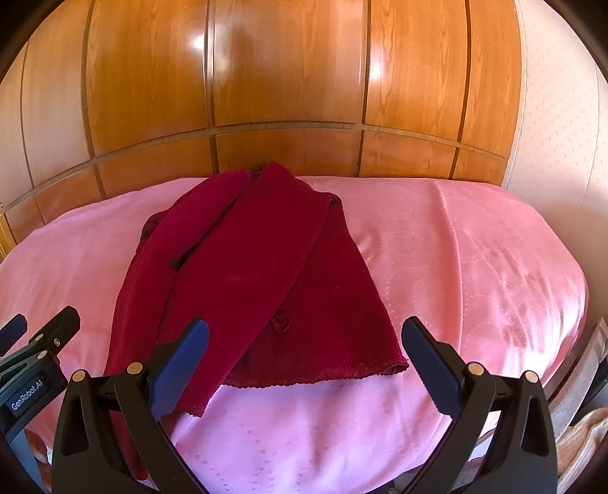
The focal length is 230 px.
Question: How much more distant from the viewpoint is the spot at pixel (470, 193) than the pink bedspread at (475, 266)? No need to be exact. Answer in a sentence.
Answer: The spot at pixel (470, 193) sits 197 millimetres further back.

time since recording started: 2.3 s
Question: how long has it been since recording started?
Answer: it's been 2.3 seconds since recording started.

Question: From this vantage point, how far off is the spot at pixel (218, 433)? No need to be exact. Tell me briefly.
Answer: Approximately 131 millimetres.

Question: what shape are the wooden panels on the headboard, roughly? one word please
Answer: rectangular

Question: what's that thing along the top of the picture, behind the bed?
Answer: it's a shiny wooden panelled headboard.

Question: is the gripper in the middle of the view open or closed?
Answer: it's wide open

